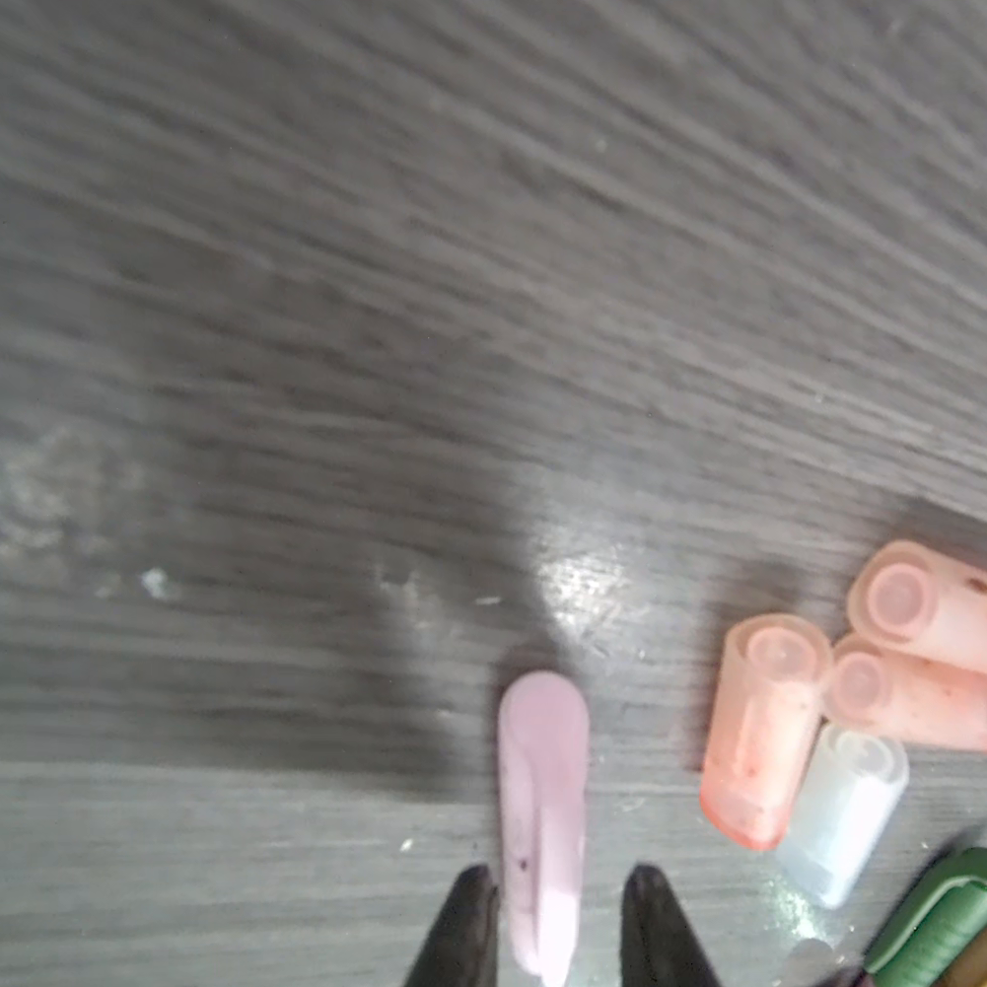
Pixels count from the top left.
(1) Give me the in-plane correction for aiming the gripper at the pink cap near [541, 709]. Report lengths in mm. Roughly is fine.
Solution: Left 1 mm; up 25 mm.
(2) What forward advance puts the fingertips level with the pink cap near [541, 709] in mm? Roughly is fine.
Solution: About 12 mm.
